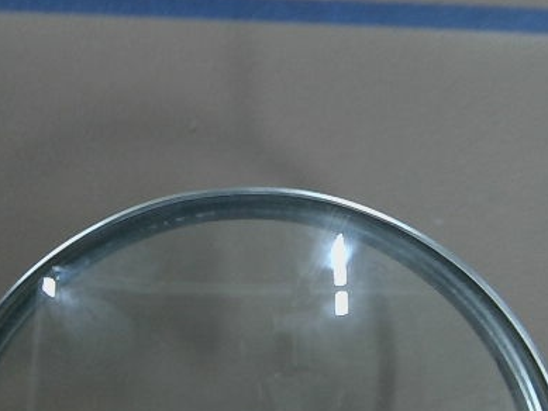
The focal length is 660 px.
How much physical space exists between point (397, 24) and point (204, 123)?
0.267 ft

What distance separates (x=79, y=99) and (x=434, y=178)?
0.136 m

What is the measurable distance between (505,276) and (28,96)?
0.190m

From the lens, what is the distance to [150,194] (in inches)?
9.49

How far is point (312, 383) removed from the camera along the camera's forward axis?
24.3cm

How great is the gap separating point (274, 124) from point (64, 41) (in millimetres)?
85

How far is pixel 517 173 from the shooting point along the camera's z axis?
25.3cm

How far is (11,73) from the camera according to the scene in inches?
9.42

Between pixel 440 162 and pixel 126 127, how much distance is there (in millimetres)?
118

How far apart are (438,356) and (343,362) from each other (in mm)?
34

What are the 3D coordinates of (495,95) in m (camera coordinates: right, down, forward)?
(0.082, -0.041, 0.254)

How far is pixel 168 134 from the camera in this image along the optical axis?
243 mm

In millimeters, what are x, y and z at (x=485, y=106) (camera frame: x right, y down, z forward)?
(79, -37, 253)

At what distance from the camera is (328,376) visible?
0.798ft

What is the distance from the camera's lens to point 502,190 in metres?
0.252

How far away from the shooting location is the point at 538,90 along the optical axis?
256mm

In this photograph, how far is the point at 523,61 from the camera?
0.839 feet

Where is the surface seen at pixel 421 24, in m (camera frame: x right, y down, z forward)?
(0.055, -0.068, 0.253)
